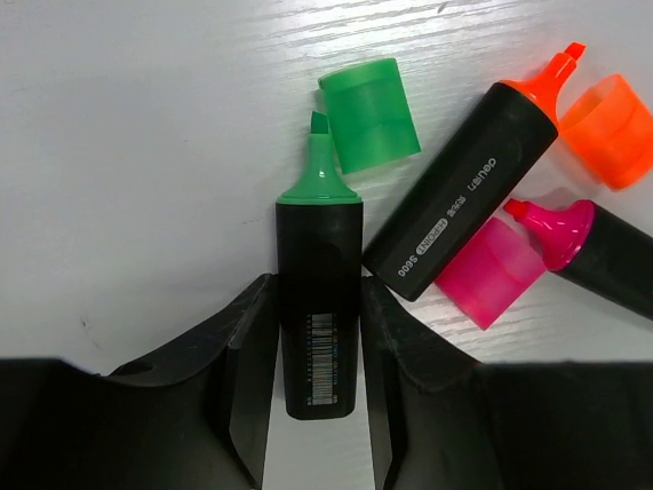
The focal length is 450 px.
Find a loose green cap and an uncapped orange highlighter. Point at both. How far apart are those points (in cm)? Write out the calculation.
Loose green cap: pixel (368, 113), depth ≈ 13.4 cm
Uncapped orange highlighter: pixel (460, 206), depth ≈ 14.0 cm
Offset in the image plane ≈ 4.0 cm
Depth offset = 14.0 − 13.4 = 0.6 cm
Straight-line distance = √(offset in the image plane² + depth offset²) = √(4.0² + 0.6²) = 4.0 cm
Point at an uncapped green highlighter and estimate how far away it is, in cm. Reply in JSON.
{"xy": [319, 229], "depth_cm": 13.3}
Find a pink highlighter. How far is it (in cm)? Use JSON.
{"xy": [631, 263], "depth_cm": 15.1}
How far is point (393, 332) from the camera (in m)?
0.096
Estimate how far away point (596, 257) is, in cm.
14.8
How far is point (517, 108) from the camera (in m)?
0.136
